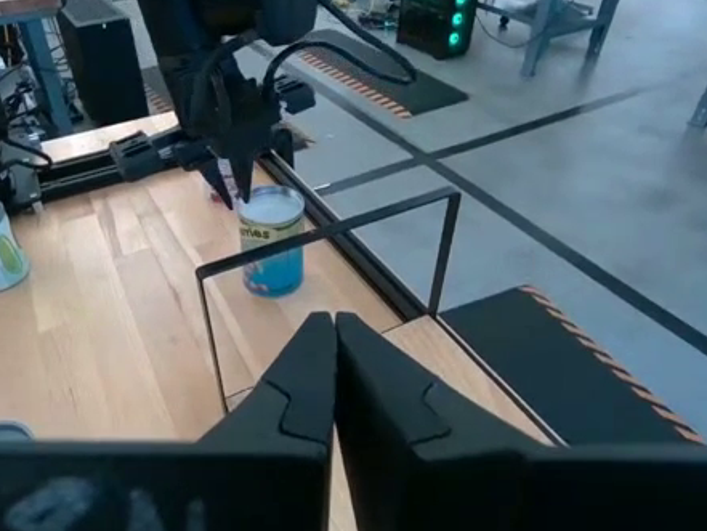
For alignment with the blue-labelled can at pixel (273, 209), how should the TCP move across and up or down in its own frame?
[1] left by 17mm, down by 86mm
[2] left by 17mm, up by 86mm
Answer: [1]
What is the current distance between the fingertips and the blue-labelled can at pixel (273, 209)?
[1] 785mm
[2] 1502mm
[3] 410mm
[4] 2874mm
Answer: [3]
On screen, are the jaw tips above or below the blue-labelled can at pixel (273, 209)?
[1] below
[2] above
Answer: [1]
